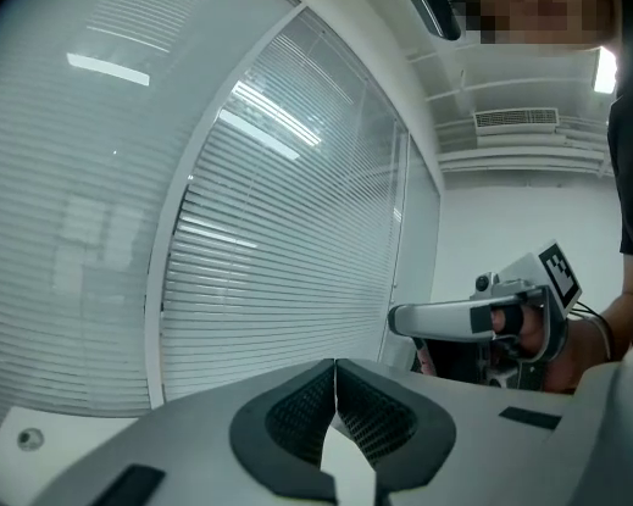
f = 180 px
<question>distance from camera to the point at (278,213)?
A. 53.8 cm
B. 36.2 cm</question>
<answer>A</answer>
<question>Of the point at (459,283) and the point at (325,322), which sits deeper in the scene?
A. the point at (325,322)
B. the point at (459,283)</question>
<answer>B</answer>
<question>Pick the nearer of the point at (388,166) and the point at (307,206).
A. the point at (307,206)
B. the point at (388,166)</question>
<answer>A</answer>
<question>Where along the depth axis is the point at (368,271), counting from the camera?
A. 47.9 cm
B. 154.6 cm
C. 86.0 cm</question>
<answer>C</answer>
